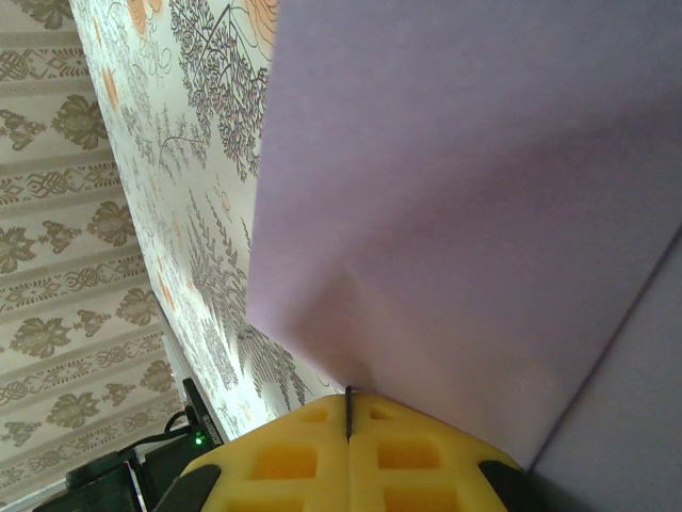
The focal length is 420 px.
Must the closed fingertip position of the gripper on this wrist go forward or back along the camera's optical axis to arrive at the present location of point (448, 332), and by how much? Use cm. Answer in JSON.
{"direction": "back", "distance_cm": 2.6}

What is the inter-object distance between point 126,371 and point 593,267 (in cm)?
77.3

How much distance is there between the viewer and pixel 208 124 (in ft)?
0.475

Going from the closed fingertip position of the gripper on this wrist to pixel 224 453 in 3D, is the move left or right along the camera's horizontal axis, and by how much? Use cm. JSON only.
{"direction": "left", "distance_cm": 2.0}

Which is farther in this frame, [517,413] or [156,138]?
[156,138]

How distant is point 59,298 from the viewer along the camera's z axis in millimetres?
592

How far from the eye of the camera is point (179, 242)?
27.1cm

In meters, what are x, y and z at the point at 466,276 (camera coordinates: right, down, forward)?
(0.018, 0.003, 0.060)

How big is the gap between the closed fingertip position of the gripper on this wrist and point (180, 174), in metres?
0.162

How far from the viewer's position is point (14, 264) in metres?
0.547

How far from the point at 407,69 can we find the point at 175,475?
43.7 centimetres

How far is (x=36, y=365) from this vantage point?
0.604 metres

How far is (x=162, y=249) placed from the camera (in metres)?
0.358

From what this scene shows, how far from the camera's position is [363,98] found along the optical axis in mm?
62

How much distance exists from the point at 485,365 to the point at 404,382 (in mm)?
21

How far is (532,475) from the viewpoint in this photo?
64 millimetres

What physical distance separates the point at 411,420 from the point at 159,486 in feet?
1.300

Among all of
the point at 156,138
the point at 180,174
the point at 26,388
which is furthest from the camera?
the point at 26,388

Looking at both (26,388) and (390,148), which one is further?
(26,388)

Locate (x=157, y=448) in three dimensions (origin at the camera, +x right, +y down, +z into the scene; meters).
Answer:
(-0.182, 0.188, 0.402)

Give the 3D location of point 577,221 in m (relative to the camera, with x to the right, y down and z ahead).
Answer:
(0.026, -0.004, 0.046)

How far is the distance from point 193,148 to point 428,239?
13.9 cm

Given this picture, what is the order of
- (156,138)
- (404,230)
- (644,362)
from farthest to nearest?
(156,138), (404,230), (644,362)

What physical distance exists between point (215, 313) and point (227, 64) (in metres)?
0.153

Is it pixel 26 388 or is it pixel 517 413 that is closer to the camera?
pixel 517 413

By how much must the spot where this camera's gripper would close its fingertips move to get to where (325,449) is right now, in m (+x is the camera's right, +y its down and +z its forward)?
(-0.004, -0.004, -0.026)

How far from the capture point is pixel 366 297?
0.078 m
